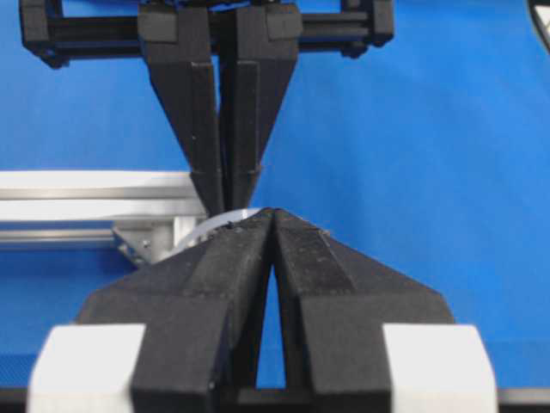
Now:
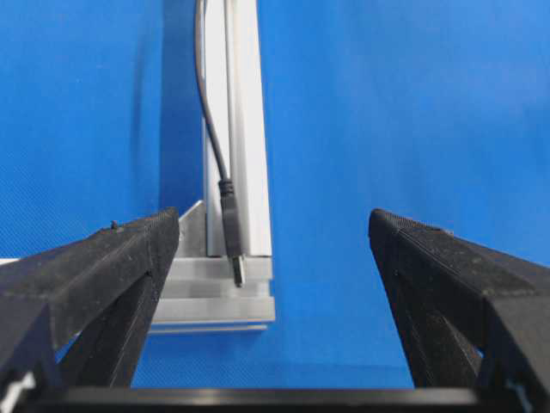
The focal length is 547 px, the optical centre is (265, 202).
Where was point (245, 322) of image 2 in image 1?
out of view
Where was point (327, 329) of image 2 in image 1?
out of view
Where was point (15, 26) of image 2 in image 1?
out of view
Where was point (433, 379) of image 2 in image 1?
on the gripper
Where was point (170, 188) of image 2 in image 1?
out of view
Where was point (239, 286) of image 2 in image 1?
out of view
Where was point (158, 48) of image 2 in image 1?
out of view
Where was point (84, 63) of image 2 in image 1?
out of view
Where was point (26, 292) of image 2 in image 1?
on the gripper
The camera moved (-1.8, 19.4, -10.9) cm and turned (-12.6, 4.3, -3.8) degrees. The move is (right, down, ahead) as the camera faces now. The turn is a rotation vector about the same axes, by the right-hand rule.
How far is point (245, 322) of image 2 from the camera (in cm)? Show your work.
Match in image 1: out of view, so can't triangulate
Depth by eye ≈ 25.2 cm
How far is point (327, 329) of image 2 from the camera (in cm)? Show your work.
Match in image 1: out of view, so can't triangulate
Depth by eye ≈ 28.1 cm
